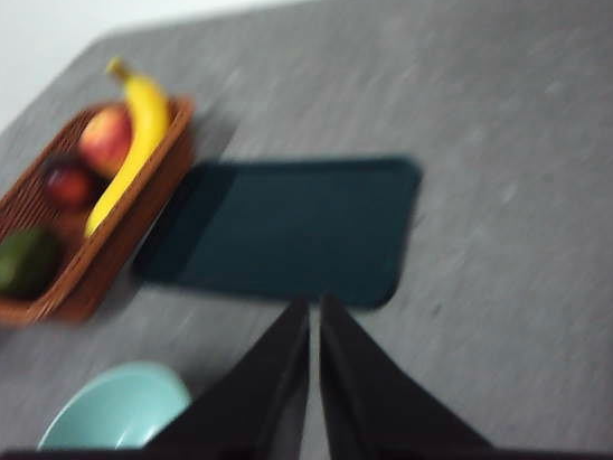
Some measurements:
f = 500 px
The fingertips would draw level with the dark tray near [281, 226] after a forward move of 32cm.
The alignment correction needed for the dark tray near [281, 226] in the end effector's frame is 3cm left and 13cm down.
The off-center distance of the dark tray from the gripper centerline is 3cm left.
